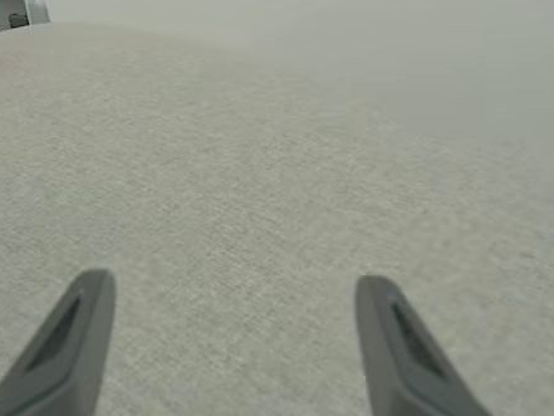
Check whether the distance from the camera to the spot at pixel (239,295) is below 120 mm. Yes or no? No.
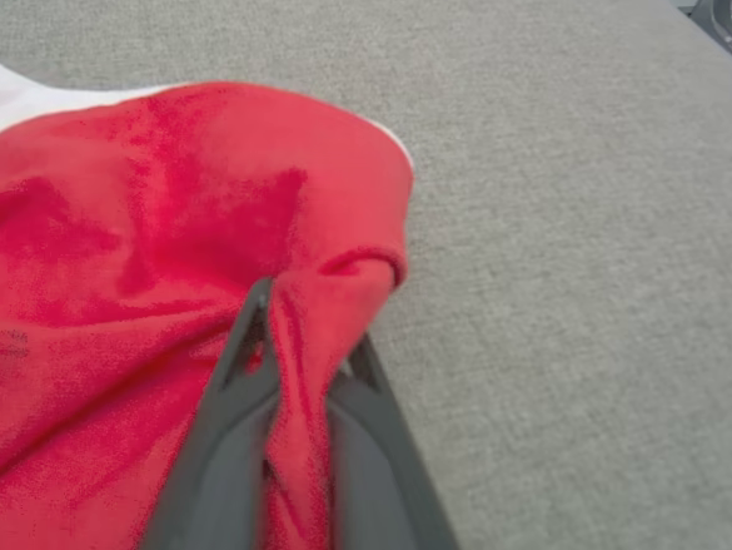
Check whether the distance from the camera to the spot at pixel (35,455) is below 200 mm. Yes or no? Yes.
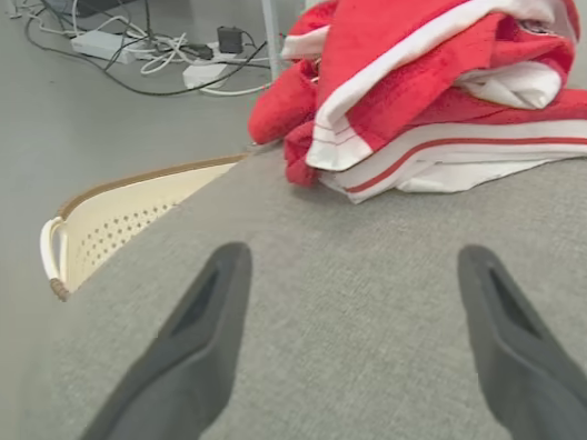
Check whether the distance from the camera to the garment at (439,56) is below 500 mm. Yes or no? Yes.
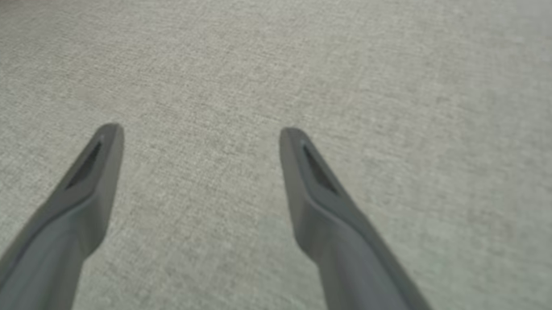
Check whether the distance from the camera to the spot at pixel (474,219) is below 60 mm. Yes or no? No.
